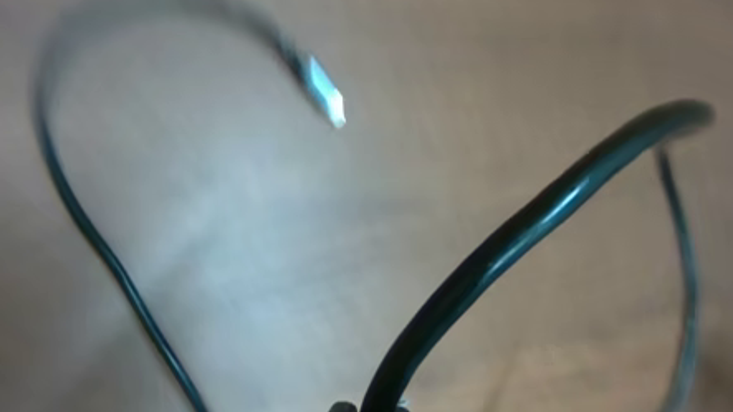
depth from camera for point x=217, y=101 Approximately 0.271 m.
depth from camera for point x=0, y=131 Approximately 0.233 m.
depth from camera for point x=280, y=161 Approximately 0.279 m.
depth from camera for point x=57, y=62 Approximately 0.246 m.
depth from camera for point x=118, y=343 Approximately 0.238 m.
